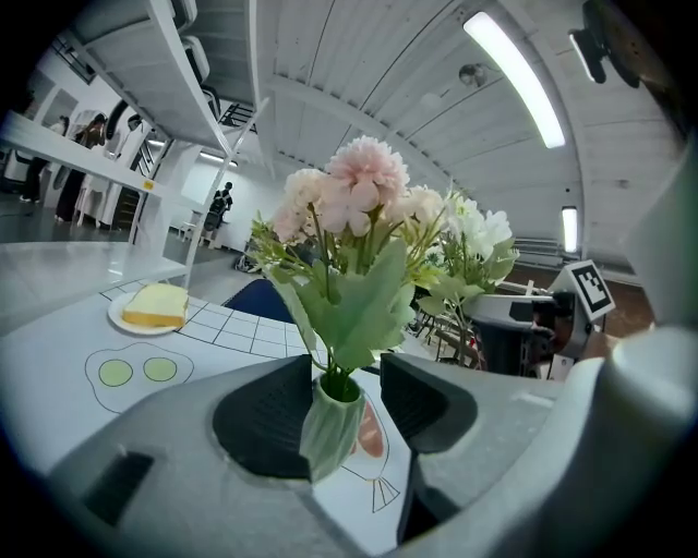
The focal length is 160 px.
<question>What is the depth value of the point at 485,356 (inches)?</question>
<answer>Close to 6.2 in.</answer>
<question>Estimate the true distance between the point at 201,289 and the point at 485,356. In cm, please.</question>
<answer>Close to 313.4 cm.</answer>
